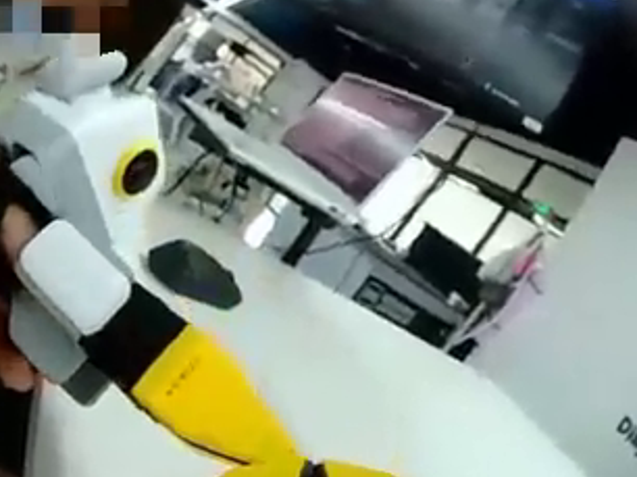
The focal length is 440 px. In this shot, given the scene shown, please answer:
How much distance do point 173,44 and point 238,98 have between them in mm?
1110

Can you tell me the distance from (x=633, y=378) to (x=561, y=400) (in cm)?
51.6

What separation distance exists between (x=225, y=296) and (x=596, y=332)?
2.799 metres

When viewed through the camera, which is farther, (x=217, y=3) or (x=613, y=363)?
(x=217, y=3)

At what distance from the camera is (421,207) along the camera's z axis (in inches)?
185.15

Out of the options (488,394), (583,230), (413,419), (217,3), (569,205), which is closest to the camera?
(413,419)

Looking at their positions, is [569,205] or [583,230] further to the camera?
[569,205]

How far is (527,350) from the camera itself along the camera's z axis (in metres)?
2.649

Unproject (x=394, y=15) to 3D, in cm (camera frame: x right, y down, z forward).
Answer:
(15.2, -43.7, 77.5)

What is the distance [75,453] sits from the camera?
16.1cm

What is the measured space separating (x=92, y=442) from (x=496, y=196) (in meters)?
4.384

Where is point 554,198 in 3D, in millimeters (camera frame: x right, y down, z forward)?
(2185, -382, 3644)

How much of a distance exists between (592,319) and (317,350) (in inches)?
105.82

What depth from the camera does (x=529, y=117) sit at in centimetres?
62.9

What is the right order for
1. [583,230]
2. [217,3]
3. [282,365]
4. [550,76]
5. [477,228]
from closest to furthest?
[282,365], [550,76], [583,230], [477,228], [217,3]

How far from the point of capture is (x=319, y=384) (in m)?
0.413

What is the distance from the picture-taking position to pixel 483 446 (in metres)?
0.569

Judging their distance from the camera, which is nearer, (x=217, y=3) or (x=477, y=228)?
(x=477, y=228)

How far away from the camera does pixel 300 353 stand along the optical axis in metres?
0.452

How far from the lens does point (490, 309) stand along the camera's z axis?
2713mm

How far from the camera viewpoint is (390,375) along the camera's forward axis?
1.930 feet

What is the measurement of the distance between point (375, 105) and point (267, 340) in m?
0.566

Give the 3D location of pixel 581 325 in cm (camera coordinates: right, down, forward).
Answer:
(173.6, 55.3, 247.9)
